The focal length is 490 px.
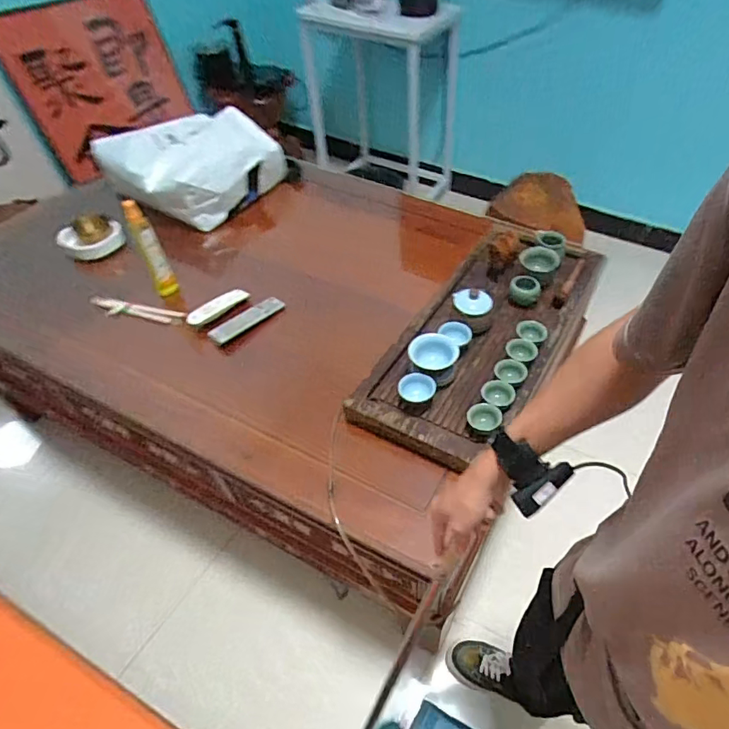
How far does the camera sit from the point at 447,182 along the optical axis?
2.74 meters

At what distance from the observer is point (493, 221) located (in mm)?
1369

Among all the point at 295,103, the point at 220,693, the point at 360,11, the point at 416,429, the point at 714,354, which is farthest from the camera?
the point at 295,103

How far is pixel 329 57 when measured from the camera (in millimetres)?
2177

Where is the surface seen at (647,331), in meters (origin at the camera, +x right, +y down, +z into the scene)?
(0.198, -0.023, 0.324)

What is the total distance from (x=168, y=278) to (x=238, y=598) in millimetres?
781

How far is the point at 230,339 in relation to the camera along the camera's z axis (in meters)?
1.11

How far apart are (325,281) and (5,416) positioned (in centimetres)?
121.7

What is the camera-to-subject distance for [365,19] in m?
1.86

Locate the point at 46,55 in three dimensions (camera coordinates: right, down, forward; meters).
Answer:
(-1.016, -0.996, 1.843)

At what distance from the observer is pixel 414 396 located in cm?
88.4

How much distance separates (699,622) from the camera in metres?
0.24

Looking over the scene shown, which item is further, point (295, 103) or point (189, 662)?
point (295, 103)

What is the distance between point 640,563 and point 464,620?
948 mm

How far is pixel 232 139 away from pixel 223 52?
3.729 ft

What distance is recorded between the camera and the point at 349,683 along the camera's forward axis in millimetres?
1122

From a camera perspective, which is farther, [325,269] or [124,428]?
[325,269]

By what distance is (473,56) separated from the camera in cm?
220.3

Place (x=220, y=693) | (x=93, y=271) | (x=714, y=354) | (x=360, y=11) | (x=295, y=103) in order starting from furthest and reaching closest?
(x=295, y=103)
(x=360, y=11)
(x=93, y=271)
(x=220, y=693)
(x=714, y=354)

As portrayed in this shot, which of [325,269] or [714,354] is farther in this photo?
[325,269]

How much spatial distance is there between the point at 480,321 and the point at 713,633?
806 mm

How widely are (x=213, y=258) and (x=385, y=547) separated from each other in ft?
3.35

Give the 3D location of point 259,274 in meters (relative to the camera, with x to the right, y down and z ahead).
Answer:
(-0.300, -0.261, 1.537)
